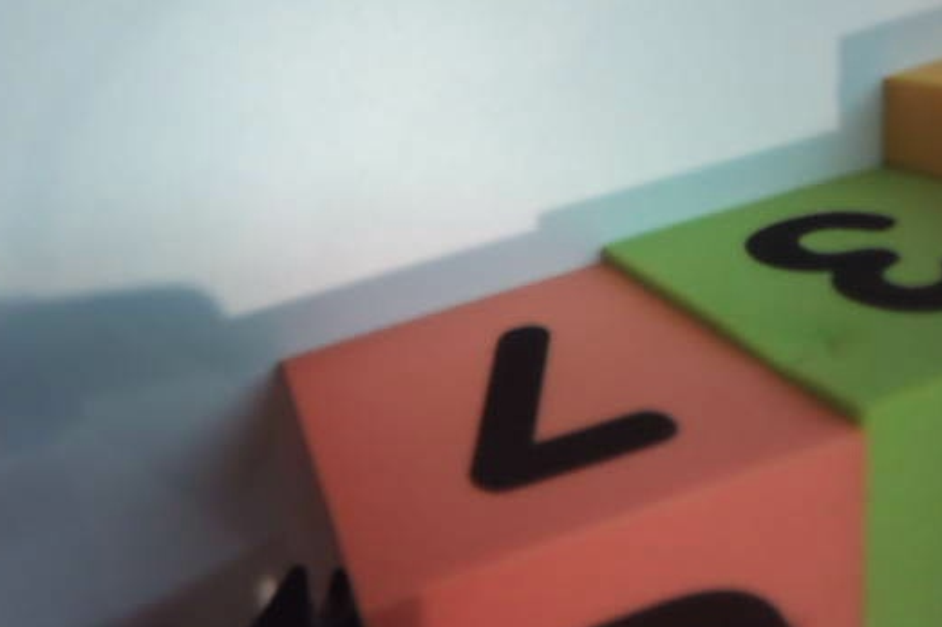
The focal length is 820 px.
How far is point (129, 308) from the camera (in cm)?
10.7
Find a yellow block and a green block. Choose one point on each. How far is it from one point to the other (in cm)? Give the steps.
Yellow block: pixel (923, 98), depth: about 12.2 cm
Green block: pixel (866, 335), depth: about 8.7 cm
Gap across the image: about 4.3 cm
Depth gap = 12.2 - 8.7 = 3.5 cm
Straight-line distance = sqrt(gap across the image^2 + depth gap^2) = sqrt(4.3^2 + 3.5^2) = 5.5 cm
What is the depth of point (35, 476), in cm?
11.1
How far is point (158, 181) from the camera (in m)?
0.103
